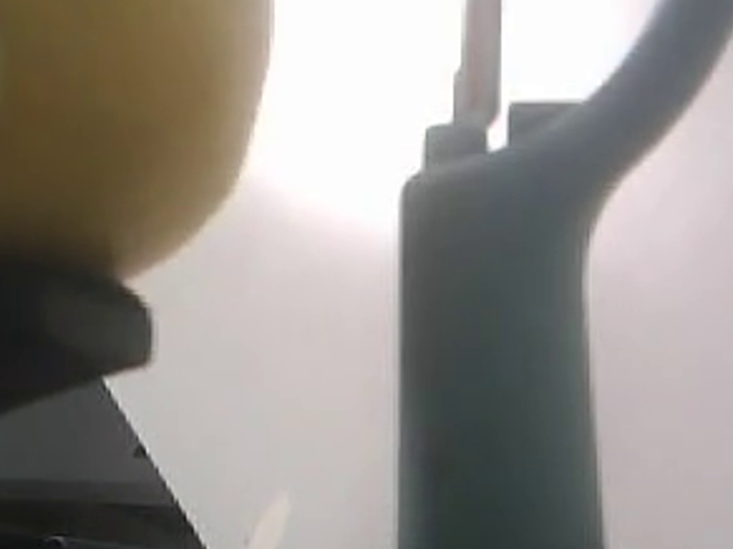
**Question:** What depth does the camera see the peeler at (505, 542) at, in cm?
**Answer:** The depth is 10.3 centimeters.

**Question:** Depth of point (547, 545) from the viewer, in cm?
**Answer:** It's 10.3 centimeters away.

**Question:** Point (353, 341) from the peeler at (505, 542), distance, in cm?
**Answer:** 37.6 centimeters or so.

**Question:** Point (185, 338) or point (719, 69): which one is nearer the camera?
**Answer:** Point (719, 69), I think.

